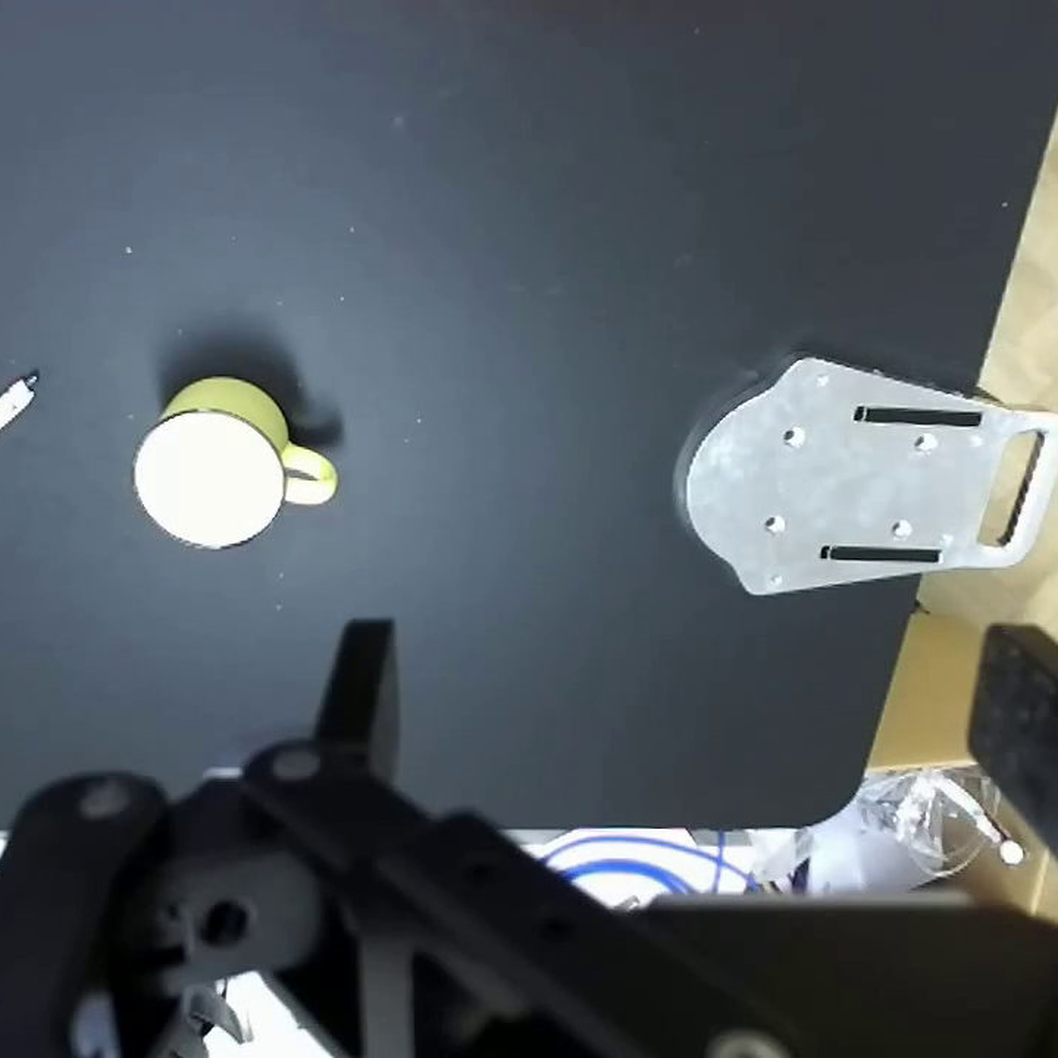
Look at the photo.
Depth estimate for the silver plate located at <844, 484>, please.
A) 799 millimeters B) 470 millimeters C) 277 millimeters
A
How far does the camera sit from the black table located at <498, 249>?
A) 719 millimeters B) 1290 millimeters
A
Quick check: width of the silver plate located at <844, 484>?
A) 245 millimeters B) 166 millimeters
B
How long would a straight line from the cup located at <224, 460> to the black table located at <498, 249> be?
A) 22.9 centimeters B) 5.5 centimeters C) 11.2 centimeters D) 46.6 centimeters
A
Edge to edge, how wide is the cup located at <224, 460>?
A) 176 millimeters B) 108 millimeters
B
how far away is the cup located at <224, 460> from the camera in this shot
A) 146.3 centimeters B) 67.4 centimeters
B
